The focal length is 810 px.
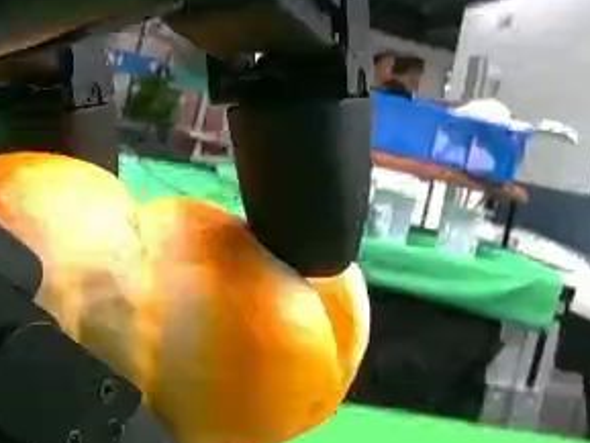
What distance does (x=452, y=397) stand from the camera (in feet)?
3.20

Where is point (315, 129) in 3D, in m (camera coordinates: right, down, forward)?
(0.003, -0.015, 0.134)

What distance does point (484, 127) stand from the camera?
1.02 metres

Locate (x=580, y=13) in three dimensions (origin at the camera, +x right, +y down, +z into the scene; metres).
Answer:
(0.473, -0.348, 1.350)

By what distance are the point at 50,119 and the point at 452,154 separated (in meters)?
0.93

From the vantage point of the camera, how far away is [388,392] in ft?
3.13

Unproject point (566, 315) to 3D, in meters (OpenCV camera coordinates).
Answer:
(0.333, 0.116, 1.014)

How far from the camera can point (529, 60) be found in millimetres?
1464

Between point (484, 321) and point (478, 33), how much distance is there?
2.783 ft

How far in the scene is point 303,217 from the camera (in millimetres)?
139

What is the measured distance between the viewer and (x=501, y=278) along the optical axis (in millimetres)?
953

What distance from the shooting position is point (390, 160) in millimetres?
1050

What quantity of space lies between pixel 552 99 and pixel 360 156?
1.33 m

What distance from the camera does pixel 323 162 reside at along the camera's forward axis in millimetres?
136

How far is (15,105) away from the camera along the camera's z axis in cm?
14.7
